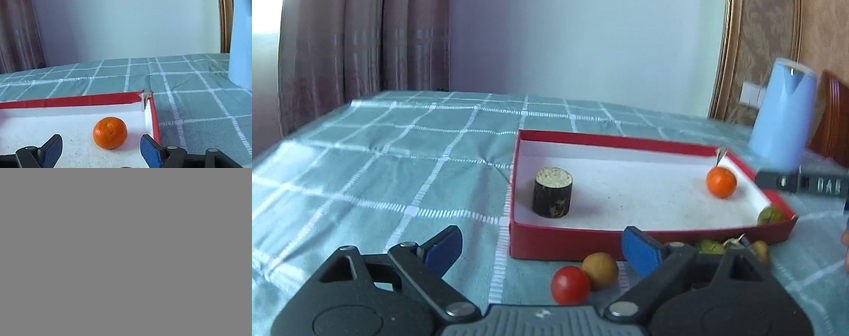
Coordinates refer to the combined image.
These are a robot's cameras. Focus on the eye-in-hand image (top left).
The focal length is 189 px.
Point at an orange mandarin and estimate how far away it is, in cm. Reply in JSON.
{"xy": [109, 132], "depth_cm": 22.8}
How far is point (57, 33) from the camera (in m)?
1.289
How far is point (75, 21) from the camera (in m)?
1.192
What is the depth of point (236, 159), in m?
0.177
